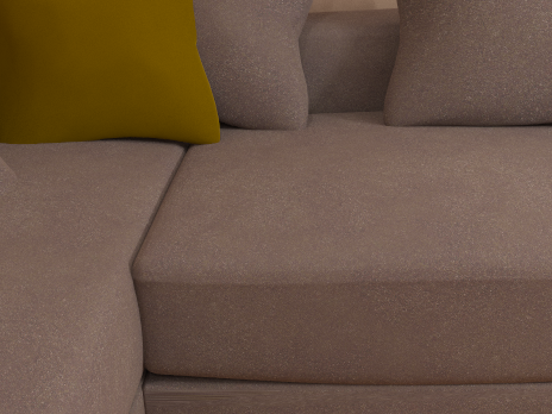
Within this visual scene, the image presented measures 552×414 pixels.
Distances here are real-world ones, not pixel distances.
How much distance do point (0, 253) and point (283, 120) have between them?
0.91 meters

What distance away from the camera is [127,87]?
2.48m

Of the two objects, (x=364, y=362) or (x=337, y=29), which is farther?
(x=337, y=29)

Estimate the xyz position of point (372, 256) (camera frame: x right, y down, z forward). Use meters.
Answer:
(0.17, 0.09, 1.86)

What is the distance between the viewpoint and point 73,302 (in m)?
1.73

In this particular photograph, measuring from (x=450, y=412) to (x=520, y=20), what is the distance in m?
0.95

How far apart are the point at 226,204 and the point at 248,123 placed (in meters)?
0.55

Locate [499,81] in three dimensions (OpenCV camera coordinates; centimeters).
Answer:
(51, -29, 244)

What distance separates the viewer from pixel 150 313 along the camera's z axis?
191 cm

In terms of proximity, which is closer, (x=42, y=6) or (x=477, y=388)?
(x=477, y=388)

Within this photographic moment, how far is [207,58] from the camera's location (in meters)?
2.60

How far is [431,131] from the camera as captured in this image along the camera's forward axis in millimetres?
2478

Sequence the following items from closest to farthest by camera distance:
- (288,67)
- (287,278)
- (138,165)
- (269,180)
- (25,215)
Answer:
1. (287,278)
2. (25,215)
3. (269,180)
4. (138,165)
5. (288,67)

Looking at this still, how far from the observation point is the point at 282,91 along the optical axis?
258 cm

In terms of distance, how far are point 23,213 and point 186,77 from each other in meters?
0.63

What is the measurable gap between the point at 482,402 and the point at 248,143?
0.87 meters

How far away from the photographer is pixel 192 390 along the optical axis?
197cm

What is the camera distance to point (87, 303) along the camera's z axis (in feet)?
5.68

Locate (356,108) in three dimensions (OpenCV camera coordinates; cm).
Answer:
(21, -26, 277)

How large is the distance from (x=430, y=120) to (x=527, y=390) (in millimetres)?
802

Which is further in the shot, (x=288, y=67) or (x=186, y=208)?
(x=288, y=67)

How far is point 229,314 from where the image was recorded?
1.89 metres

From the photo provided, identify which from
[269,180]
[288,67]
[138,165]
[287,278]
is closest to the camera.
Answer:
[287,278]
